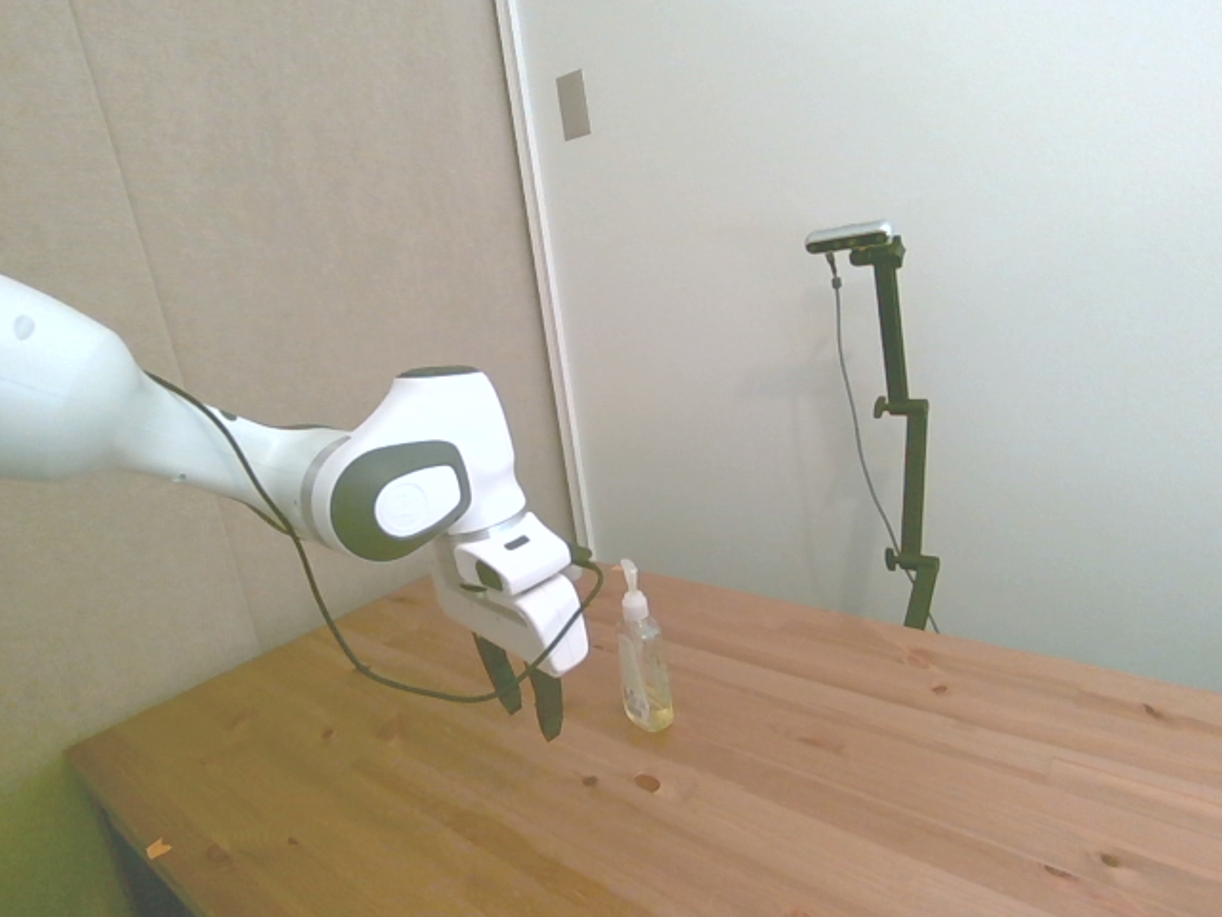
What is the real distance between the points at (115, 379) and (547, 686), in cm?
40.9
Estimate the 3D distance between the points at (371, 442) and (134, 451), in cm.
15.0
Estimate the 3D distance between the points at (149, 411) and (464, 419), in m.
0.212
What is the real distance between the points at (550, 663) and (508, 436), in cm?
18.9
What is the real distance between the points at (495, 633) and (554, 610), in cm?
10.0
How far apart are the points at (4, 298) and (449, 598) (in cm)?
43.7
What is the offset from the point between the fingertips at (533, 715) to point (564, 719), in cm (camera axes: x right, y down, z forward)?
3.1, -0.7, -3.0
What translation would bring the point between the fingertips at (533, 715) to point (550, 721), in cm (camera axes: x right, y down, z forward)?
2.0, -0.9, -4.2
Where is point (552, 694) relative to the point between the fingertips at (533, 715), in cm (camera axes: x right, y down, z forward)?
2.2, -3.6, -5.1
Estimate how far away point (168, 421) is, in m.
0.528
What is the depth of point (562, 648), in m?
0.604
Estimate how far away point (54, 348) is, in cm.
38.9
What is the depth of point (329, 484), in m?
0.532
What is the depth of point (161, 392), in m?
0.516
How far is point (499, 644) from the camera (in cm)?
72.5
